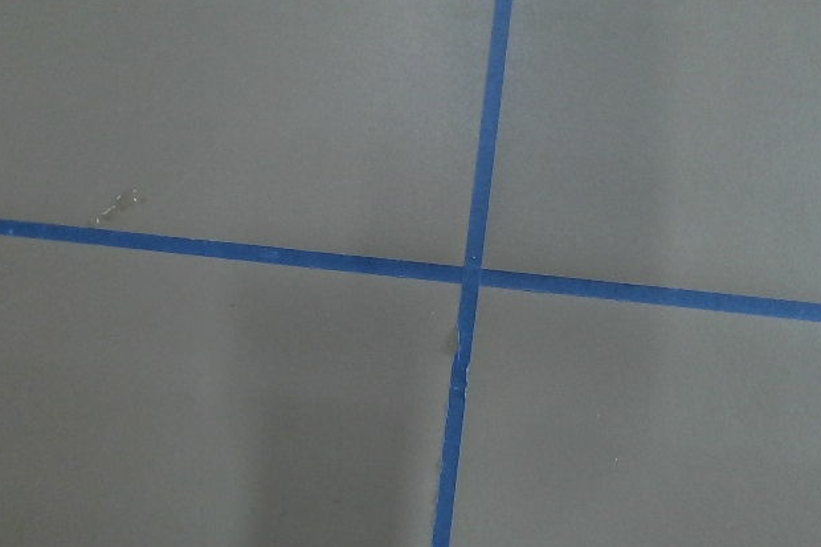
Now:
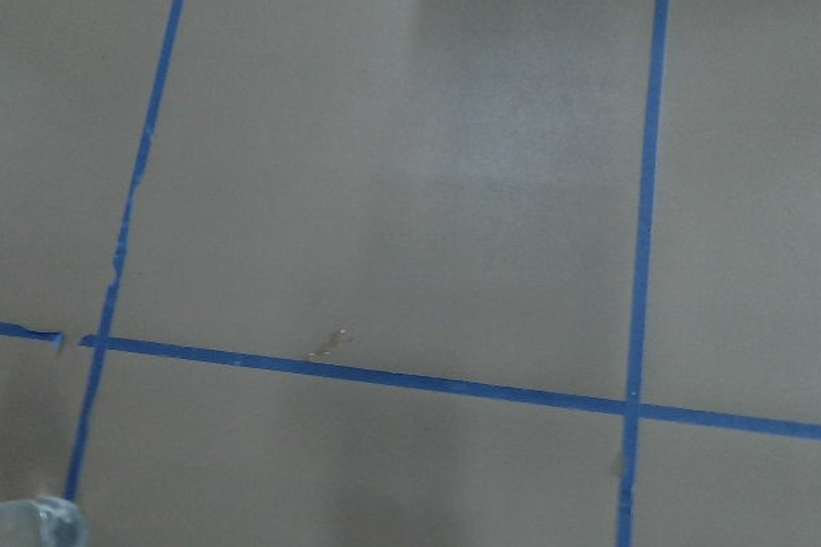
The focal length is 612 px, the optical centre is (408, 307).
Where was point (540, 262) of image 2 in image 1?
[369, 102]
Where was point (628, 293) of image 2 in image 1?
[472, 138]
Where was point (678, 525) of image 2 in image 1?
[518, 409]
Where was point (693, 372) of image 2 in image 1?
[544, 232]
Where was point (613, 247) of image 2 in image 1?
[457, 81]
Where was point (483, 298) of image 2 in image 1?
[300, 147]
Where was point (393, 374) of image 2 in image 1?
[192, 240]
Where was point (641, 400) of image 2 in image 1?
[482, 266]
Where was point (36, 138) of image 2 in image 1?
out of view
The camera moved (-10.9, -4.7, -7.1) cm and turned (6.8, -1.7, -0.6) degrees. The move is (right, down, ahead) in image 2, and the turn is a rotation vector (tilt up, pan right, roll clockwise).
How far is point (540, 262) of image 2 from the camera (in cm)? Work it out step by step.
In image 1: (369, 102)
Lens distortion: small
Corrected for the turn = (369, 102) rotated by (-6.8, 1.7, 0.6) degrees = (390, 180)
Disparity in x = 390 - 540 = -150 px
Pixels from centre = 390 - 408 = -18 px
Depth = (focal length · move right - pixels from centre · move ahead) / disparity = (612 · (-10.9) - (-18) · (-7.1)) / (-150) = (-6670.8 - 127.8) / (-150) = -6798.6 / (-150) = 45.3 cm
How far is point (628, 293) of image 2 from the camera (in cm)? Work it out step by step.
In image 1: (472, 138)
Lens distortion: small
Corrected for the turn = (472, 138) rotated by (-6.8, 1.7, 0.6) degrees = (490, 214)
Disparity in x = 490 - 628 = -138 px
Pixels from centre = 490 - 408 = 82 px
Depth = (focal length · move right - pixels from centre · move ahead) / disparity = (612 · (-10.9) - 82 · (-7.1)) / (-138) = (-6670.8 - (-582.2)) / (-138) = -6088.6 / (-138) = 44.1 cm
